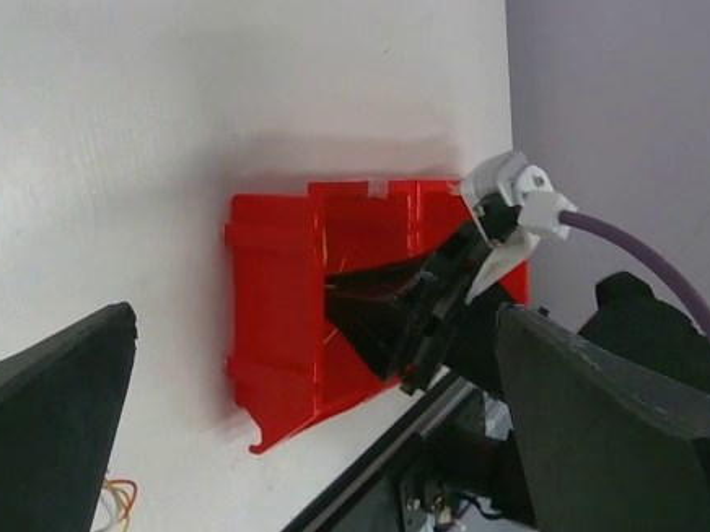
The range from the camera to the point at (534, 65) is 83 cm.
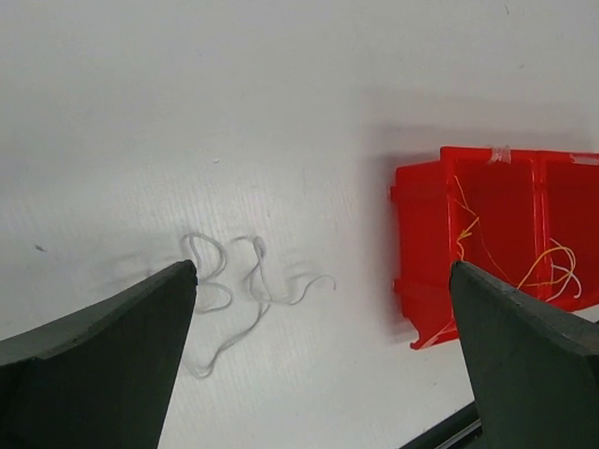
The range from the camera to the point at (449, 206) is 36 cm.
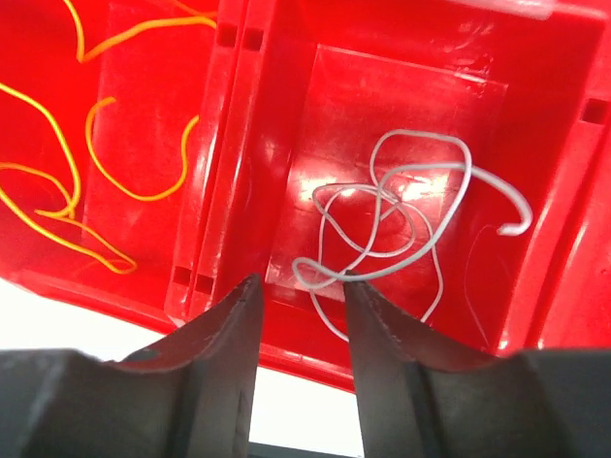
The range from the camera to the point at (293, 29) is 15 cm.
